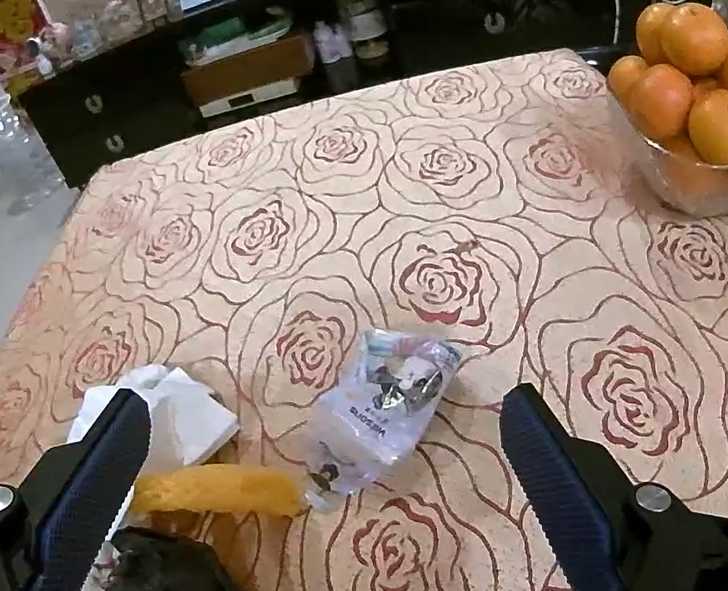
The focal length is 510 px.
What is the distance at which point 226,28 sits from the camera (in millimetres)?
1249

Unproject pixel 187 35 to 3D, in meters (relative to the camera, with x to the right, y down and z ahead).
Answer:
(-0.478, -0.712, 1.223)

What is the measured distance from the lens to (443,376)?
0.848 ft

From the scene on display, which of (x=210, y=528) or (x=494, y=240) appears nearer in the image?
(x=210, y=528)

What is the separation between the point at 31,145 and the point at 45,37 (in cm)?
54.5

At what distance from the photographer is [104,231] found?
0.50 m

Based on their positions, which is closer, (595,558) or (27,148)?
(595,558)

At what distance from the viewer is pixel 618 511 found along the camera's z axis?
7.4 cm

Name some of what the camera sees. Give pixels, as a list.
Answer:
- clear printed plastic packet [389, 414]

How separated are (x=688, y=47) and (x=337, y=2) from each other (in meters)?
1.29

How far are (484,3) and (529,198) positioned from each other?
978 millimetres

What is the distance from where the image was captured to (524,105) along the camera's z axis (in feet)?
1.57

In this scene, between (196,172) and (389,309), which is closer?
(389,309)

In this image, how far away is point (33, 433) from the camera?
319 mm

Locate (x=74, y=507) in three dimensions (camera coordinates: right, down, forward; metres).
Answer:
(-0.049, 0.037, 0.073)

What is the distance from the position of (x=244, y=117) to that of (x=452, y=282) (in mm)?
1220

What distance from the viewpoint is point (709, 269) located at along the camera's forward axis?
282mm

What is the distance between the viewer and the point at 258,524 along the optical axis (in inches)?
9.65
